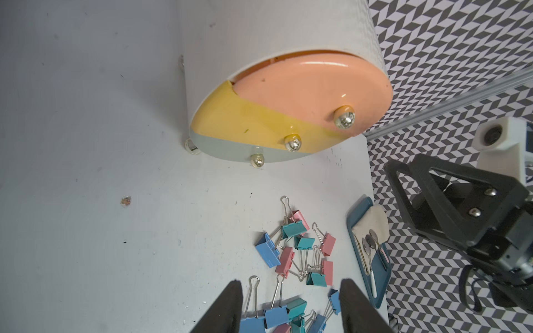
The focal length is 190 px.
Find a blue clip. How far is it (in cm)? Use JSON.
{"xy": [267, 250], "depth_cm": 33.4}
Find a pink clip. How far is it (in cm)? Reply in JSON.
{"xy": [287, 254], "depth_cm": 37.3}
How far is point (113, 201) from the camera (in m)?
0.214
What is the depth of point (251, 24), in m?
0.134
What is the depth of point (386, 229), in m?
0.727
